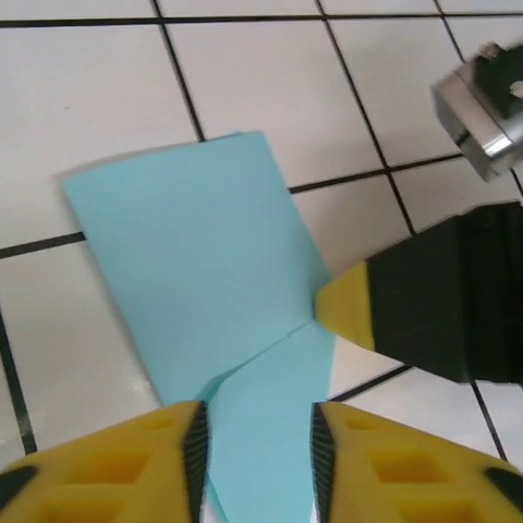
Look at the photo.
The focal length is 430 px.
the paper at (204, 247) left-right relation to gripper ... left
forward gap from the jaw tips along the approach axis to the paper at (204, 247) (inches) ... 4.1
